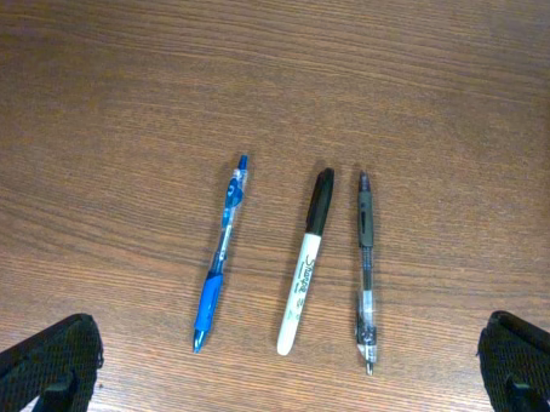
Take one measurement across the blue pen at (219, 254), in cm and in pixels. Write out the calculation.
Physical size ≈ 14.4 cm
Edge pixels: (196, 352), (244, 155)
Size in the image = sqrt((244 - 196)^2 + (352 - 155)^2) = 203 px
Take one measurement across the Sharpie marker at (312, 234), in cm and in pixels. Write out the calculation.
Physical size ≈ 13.5 cm
Edge pixels: (284, 354), (328, 169)
Size in the image = sqrt((328 - 284)^2 + (354 - 169)^2) = 190 px
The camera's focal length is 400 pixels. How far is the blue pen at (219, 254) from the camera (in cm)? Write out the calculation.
Depth = focal length * physical size / size in the image = 400 * 14.4 / 203 = 28.4 cm
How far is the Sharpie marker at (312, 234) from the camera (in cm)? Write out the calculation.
Depth = focal length * physical size / size in the image = 400 * 13.5 / 190 = 28.4 cm
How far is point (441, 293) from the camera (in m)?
0.286
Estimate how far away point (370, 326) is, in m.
0.275
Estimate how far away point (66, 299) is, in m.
0.285
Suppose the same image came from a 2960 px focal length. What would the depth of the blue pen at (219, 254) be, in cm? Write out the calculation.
Depth = focal length * physical size / size in the image = 2960 * 14.4 / 203 = 210.0 cm
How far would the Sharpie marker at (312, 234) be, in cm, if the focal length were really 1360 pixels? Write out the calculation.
Depth = focal length * physical size / size in the image = 1360 * 13.5 / 190 = 96.6 cm
